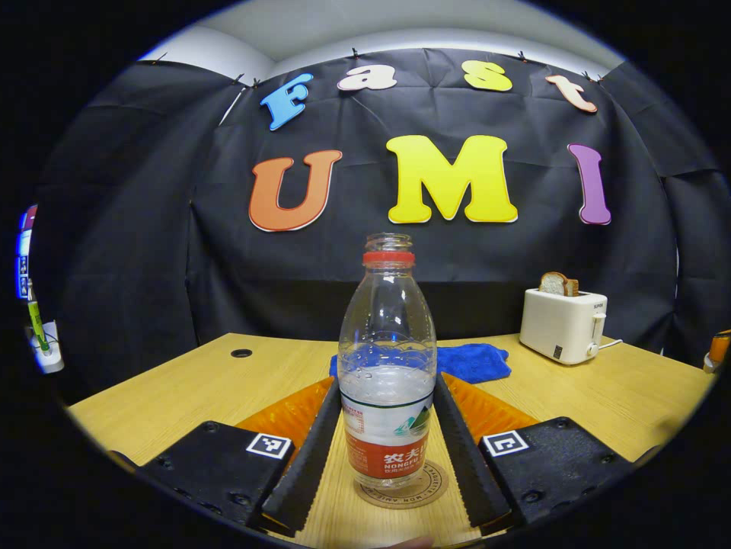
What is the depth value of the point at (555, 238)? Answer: ~48.1 cm
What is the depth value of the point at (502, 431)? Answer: ~6.7 cm
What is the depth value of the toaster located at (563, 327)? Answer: ~34.0 cm
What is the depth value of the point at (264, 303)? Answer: ~62.0 cm
